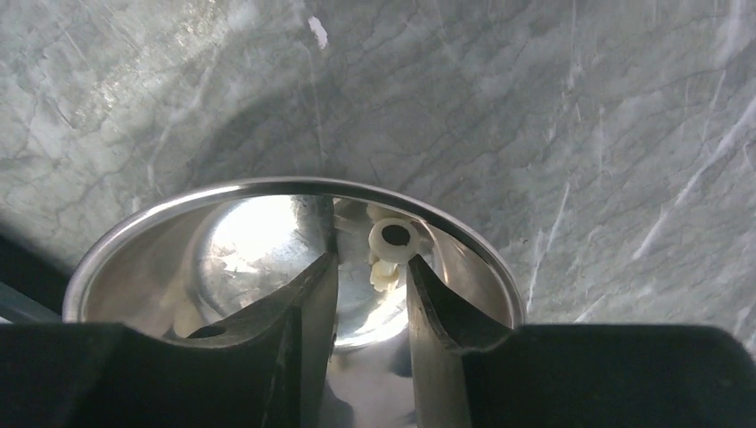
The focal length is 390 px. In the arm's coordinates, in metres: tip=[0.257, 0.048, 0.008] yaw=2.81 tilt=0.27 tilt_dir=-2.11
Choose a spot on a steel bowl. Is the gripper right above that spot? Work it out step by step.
Steel bowl: at (213, 247)
Going straight down, the gripper lands at: (370, 260)
Offset right in the image ≈ -0.057 m
Offset up in the image ≈ 0.011 m
Image right, in the arm's axes = (cos(yaw), sin(yaw)) = (cos(2.81), sin(2.81)) = (-0.946, 0.326)
Image up, in the arm's axes = (-sin(yaw), cos(yaw)) = (-0.326, -0.946)
Move = offset right * image right + offset up * image up = -0.057 * (-0.946, 0.326) + 0.011 * (-0.326, -0.946) = (0.050, -0.029) m
Target = tip + move = (0.257, 0.048) + (0.050, -0.029) = (0.307, 0.019) m
Distance to move = sqrt(0.050^2 + (-0.029)^2) = 0.058 m
Lined up (within 0.02 m)? 0.058 >= 0.02, so no
